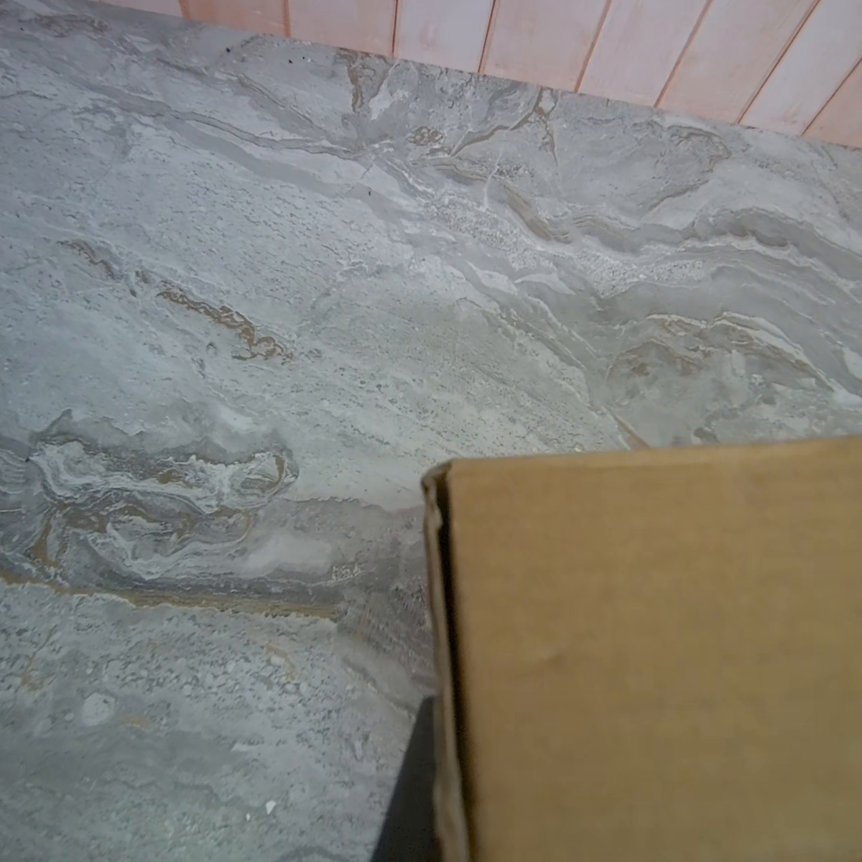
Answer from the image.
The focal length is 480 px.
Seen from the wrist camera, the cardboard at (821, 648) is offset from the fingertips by 4.5 centimetres right.
